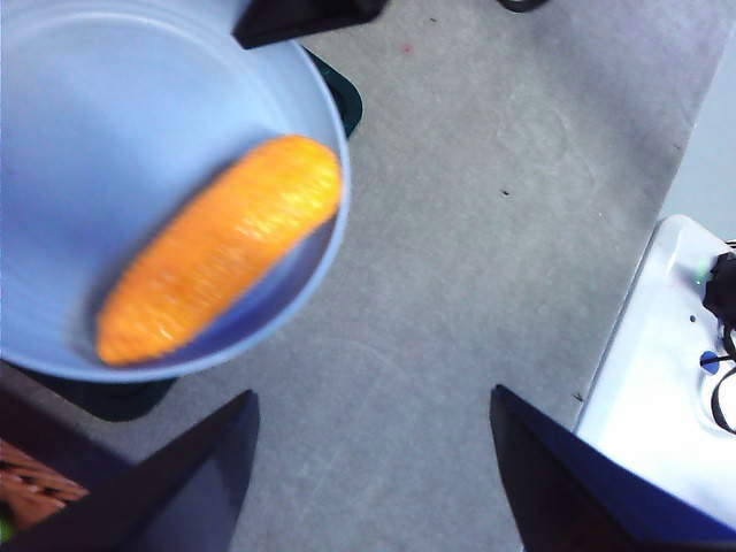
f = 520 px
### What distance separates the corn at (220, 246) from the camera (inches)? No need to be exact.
Its depth is about 9 in.

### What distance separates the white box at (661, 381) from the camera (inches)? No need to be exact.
Its depth is about 16 in.

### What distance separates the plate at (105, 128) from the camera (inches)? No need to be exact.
Its depth is about 9 in.

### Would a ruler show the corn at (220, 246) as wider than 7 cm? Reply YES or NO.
NO

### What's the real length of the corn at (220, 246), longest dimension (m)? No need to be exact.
About 0.14 m.

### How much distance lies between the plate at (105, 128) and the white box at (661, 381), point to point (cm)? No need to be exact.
It comes to 41 cm.

